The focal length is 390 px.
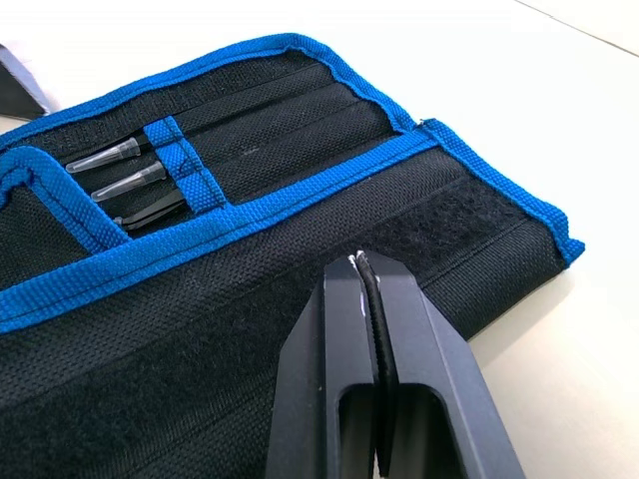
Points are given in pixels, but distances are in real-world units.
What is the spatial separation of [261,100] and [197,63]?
42 mm

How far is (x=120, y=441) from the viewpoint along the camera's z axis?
80mm

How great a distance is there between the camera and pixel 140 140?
0.435 ft

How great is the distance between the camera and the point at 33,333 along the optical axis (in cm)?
9.0

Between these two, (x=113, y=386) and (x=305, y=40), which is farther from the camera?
(x=305, y=40)

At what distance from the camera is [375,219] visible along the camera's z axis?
0.367 feet

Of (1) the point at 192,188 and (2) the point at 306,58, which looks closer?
(1) the point at 192,188

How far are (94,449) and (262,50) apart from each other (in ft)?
0.486

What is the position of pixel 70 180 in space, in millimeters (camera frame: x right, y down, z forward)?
(-76, -17, 118)

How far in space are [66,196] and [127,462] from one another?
0.077 meters

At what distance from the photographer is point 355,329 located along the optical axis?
0.063m

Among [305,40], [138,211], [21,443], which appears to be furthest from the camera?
[305,40]

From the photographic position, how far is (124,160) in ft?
0.426

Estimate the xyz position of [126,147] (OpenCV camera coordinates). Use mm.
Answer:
(-65, -30, 131)

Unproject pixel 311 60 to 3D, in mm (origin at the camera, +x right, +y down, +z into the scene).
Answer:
(-3, -72, 158)

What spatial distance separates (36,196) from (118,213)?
0.025 metres

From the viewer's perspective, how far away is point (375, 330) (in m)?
0.065

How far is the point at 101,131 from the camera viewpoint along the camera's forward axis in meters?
0.141

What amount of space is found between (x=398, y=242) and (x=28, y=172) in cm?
11.4

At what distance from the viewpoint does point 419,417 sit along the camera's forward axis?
0.183ft

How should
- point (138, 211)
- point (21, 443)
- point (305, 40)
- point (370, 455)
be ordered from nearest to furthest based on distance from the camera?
point (370, 455)
point (21, 443)
point (138, 211)
point (305, 40)

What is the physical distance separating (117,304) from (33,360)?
2.1 centimetres

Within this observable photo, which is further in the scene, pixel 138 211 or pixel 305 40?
pixel 305 40
